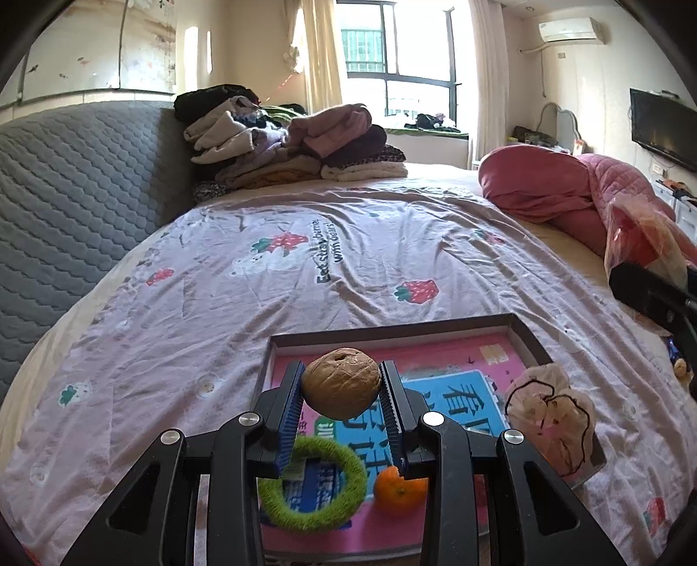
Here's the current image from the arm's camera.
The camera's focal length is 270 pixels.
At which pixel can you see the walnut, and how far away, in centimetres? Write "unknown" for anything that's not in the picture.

column 341, row 382, 10 centimeters

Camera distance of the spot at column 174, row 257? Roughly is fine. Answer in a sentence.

The distance from the camera to the spot at column 174, row 257 comes out to 51 centimeters.

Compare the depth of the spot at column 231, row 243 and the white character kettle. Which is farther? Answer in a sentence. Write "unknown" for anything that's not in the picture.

unknown

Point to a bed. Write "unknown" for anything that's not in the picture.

column 218, row 305

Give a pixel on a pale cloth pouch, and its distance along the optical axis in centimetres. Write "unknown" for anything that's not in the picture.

column 551, row 418, 16 centimeters

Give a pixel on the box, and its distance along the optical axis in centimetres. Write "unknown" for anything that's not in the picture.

column 529, row 338, 26 centimeters

